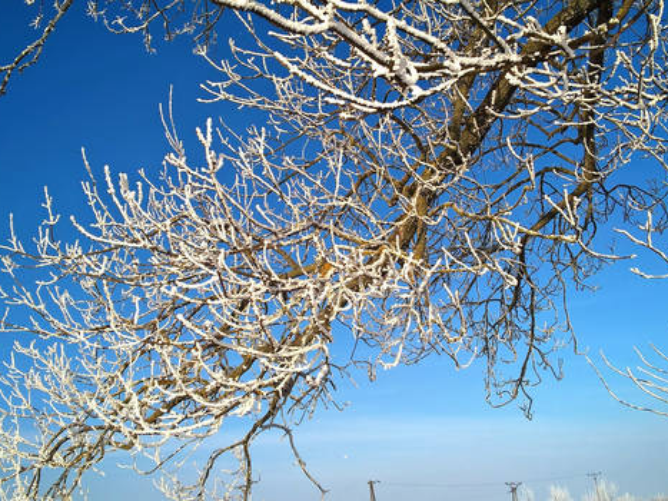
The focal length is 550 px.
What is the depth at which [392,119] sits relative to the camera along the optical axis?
4.62 meters

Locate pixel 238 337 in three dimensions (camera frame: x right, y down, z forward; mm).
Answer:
(-499, 450, 2833)

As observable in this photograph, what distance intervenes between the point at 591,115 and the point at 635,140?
181cm

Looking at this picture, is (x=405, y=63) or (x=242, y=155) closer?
(x=405, y=63)

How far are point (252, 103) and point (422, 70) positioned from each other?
2931 mm

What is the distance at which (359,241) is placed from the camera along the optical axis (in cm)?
350

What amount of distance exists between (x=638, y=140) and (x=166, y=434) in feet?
9.39

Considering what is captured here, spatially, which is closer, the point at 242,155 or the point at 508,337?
the point at 242,155

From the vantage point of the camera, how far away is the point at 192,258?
8.47 feet

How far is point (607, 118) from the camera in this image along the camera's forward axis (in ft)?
9.21

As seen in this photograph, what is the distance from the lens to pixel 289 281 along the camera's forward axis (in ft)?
9.42

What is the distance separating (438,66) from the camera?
207cm

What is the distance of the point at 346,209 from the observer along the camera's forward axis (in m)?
3.87

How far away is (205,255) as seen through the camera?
3070mm

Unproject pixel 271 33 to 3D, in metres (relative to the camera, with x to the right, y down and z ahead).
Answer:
(-0.17, -0.58, 1.47)

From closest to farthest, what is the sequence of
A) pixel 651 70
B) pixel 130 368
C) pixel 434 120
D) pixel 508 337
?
pixel 651 70
pixel 130 368
pixel 434 120
pixel 508 337

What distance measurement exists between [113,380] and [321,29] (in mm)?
3526

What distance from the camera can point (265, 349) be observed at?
10.7ft

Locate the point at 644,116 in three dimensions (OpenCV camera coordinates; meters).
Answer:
(1.55, -0.67, 2.73)

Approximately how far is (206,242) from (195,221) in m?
0.31

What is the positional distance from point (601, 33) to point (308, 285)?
1926 millimetres

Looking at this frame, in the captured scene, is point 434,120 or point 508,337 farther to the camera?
point 508,337

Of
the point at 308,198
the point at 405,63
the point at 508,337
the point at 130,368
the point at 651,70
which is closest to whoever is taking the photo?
the point at 405,63
